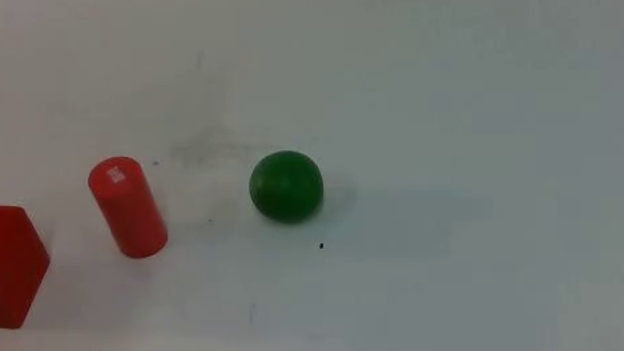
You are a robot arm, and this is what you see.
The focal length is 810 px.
The estimated depth of the ball from the camera is 0.474 m.
The depth of the cube is 0.431 m.
The ball is approximately 0.044 m in width.
